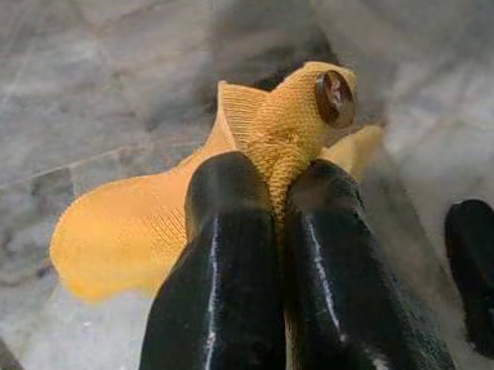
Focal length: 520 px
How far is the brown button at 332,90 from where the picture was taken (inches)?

approx. 3.7 in

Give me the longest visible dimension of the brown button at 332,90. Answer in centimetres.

approx. 1.1 cm

